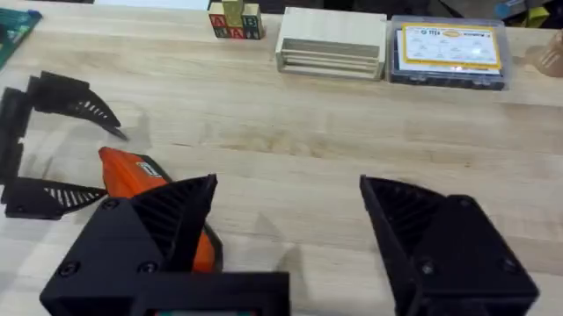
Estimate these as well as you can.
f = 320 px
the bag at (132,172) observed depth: 42.3 cm.
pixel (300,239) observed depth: 46.1 cm.
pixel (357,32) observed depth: 55.8 cm.
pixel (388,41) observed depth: 60.7 cm.
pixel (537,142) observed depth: 50.8 cm.
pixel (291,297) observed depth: 42.6 cm.
